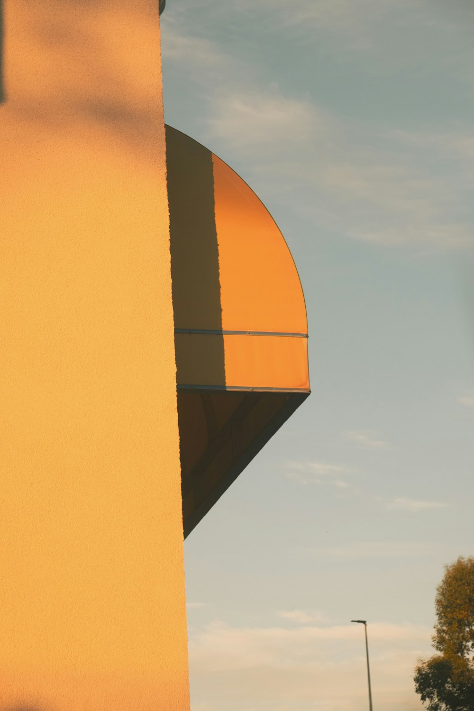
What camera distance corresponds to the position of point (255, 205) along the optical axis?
5.37 metres

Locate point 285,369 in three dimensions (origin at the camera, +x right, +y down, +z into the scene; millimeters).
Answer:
(317, 88, 5164)

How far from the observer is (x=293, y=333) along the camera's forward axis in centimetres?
520

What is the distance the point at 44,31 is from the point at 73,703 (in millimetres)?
3546

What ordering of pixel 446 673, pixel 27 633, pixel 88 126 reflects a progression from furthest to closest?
1. pixel 446 673
2. pixel 88 126
3. pixel 27 633

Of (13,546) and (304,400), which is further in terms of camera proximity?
(304,400)

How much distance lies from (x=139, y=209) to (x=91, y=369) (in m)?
0.97

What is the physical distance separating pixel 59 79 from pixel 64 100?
0.13 metres

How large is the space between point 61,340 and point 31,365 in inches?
8.0

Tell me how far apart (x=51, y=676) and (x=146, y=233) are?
2282 mm

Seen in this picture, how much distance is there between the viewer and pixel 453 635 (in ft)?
131

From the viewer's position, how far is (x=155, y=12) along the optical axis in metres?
4.73

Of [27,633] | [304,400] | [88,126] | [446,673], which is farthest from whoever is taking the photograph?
[446,673]

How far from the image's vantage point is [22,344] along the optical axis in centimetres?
397

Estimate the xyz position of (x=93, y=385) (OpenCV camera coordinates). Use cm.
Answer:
(-73, 15, 403)

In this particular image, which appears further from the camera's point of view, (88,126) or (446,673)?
(446,673)

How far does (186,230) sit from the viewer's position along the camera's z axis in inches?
202

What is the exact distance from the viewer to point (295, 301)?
5.25 meters

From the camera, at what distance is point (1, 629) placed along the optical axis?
11.6 ft

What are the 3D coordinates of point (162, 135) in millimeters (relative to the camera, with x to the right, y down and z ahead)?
(-427, -1256, 4527)

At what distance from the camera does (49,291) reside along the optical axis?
4098 millimetres

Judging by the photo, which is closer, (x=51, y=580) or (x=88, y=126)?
(x=51, y=580)

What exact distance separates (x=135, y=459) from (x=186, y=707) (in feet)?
3.90
